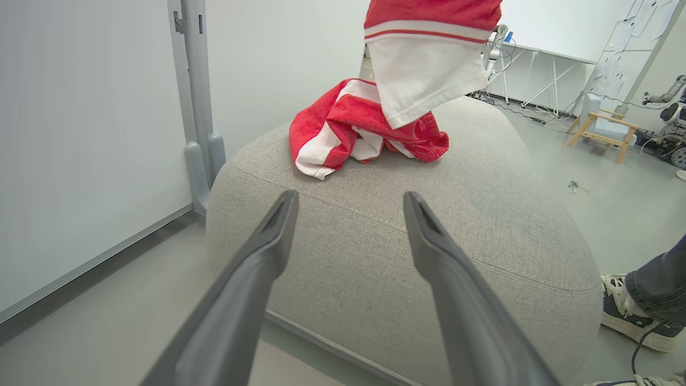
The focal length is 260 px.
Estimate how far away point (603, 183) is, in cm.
164.2
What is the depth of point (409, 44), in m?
0.281
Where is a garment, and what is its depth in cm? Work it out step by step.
Pixel: (339, 130)
Edge pixels: (358, 79), (371, 158)
Apparent size = √((371 − 358)² + (158 − 79)²) = 80 px
True size ≈ 10.9 cm
Distance = focal length × true size / apparent size = 260 × 10.9 / 80 = 35.4 cm
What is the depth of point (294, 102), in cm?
94.0
